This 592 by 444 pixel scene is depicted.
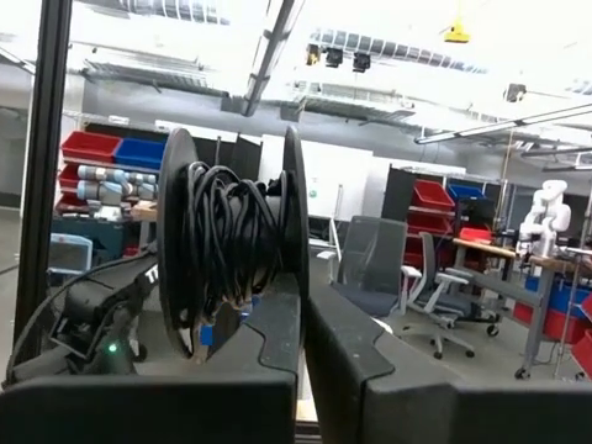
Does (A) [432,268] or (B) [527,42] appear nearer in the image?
(A) [432,268]

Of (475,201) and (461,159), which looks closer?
(475,201)

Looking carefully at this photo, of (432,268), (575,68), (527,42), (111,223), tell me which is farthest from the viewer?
(575,68)

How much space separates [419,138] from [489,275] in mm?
2453

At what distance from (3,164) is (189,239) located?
648.4 cm

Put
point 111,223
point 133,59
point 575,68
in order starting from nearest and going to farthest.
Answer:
point 111,223
point 575,68
point 133,59

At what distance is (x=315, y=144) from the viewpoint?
5.088 m

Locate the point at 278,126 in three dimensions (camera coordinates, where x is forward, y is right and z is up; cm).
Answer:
(545.6, -25.6, 130.6)

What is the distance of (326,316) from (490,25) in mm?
4646

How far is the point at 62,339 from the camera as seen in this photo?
16.97 inches

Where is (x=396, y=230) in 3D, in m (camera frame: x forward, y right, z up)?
(3.090, 0.752, -0.061)

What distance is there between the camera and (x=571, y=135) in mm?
5517

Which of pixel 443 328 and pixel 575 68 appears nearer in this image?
pixel 443 328

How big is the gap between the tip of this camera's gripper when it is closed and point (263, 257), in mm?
16

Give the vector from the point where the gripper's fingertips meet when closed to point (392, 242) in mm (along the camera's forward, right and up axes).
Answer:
(2967, 720, -135)

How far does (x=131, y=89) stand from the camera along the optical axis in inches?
204.58

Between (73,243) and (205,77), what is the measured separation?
11.434 feet

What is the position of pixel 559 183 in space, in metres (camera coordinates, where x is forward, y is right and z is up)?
(3.118, 1.951, 0.289)

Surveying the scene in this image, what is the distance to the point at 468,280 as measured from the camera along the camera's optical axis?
3.559m

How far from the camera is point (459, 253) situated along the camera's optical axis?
4010 mm

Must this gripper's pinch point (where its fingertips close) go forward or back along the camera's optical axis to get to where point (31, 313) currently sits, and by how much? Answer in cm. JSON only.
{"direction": "forward", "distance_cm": 51.5}

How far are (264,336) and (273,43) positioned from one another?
14.527ft

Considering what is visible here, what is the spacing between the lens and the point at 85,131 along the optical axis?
382.6cm

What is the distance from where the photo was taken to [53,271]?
7.336 ft

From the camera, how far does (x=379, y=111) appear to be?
5.423 meters

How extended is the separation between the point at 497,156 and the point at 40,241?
6030 millimetres

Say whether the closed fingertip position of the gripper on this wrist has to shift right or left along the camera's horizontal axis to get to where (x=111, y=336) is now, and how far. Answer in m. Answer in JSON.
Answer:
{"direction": "left", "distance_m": 0.207}
